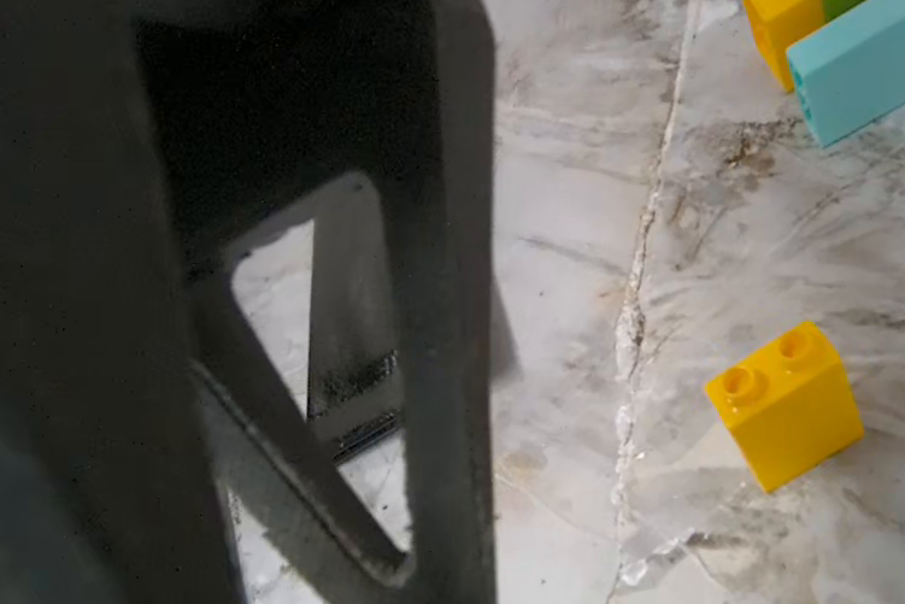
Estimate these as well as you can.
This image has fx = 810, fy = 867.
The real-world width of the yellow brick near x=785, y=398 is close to 3.1 centimetres.
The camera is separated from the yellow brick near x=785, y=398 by 20.0 centimetres.
